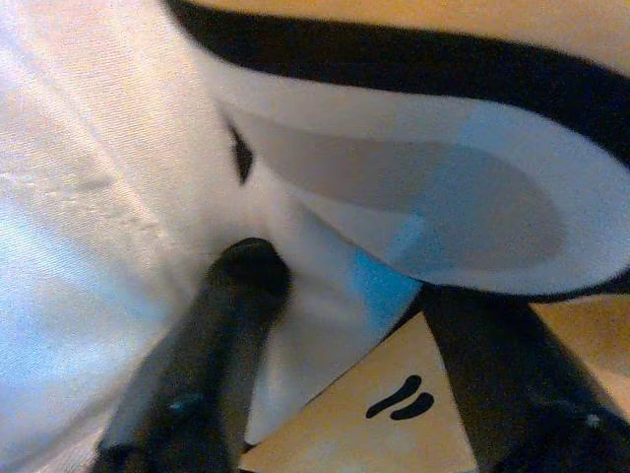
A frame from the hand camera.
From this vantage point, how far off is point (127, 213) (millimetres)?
78 mm

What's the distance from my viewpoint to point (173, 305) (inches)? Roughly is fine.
3 in

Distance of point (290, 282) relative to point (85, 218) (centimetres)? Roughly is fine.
4 cm

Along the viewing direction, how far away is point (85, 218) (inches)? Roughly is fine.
3 in

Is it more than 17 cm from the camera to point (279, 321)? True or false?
false

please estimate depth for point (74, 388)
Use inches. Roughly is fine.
3 in

